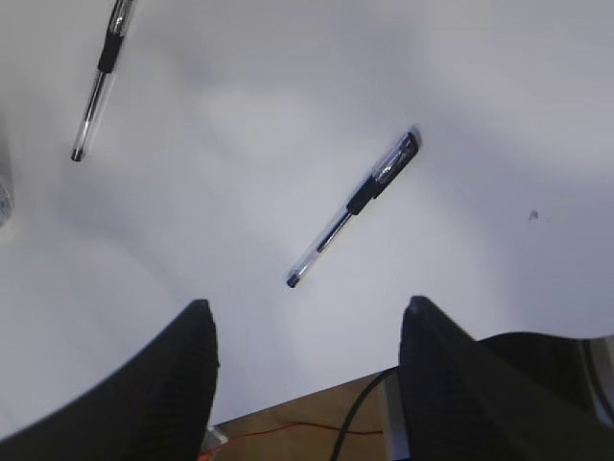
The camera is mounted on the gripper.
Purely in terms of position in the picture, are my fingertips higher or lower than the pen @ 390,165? Lower
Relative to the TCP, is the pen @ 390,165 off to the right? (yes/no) Yes
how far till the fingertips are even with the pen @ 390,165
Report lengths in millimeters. 189
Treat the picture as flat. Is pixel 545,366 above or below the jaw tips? Below
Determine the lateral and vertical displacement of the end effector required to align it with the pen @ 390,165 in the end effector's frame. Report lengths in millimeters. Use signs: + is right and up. [59, -26]
